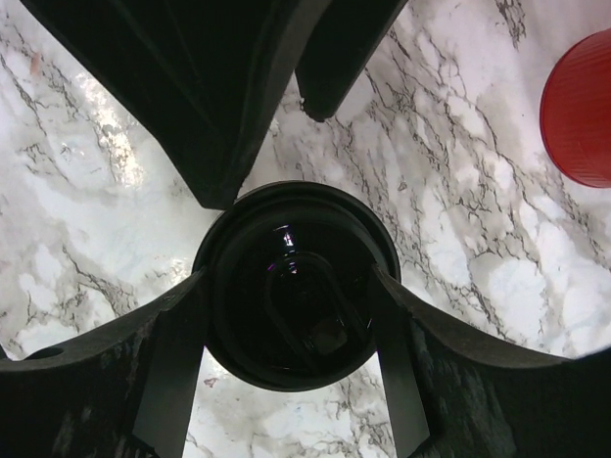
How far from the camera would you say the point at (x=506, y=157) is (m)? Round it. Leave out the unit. 0.26
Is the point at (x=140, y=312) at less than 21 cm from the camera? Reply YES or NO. YES
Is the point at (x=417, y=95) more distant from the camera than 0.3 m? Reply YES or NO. NO
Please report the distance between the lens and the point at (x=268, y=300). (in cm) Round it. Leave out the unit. 14
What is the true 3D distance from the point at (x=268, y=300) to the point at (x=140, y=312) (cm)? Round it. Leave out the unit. 5
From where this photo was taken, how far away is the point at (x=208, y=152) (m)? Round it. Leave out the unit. 0.10
